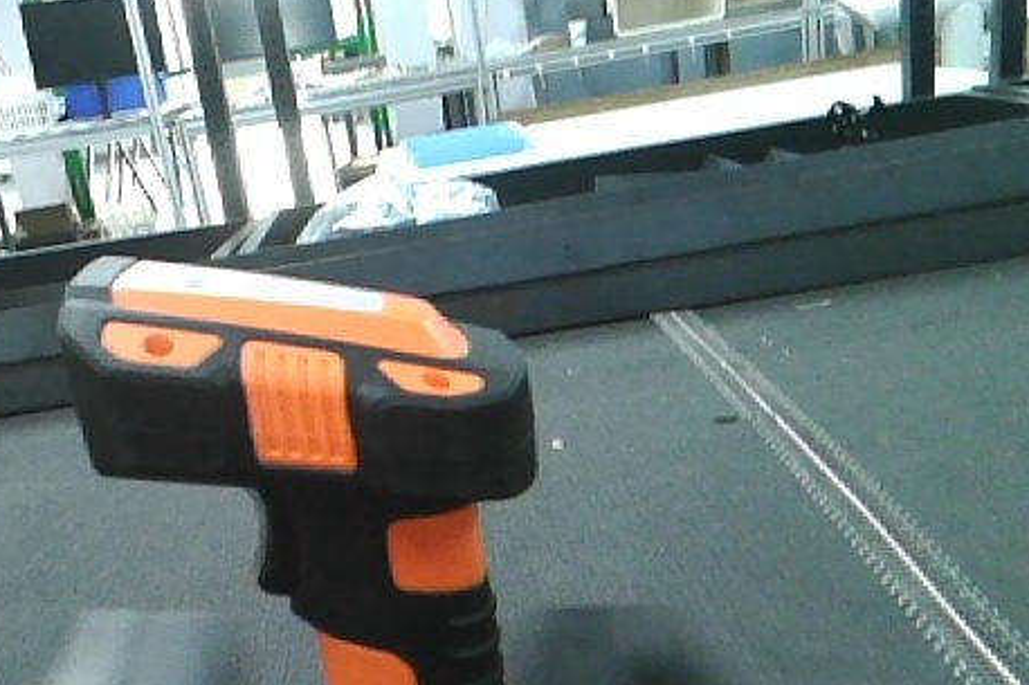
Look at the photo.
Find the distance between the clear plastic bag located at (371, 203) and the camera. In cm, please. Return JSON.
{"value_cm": 157.1}
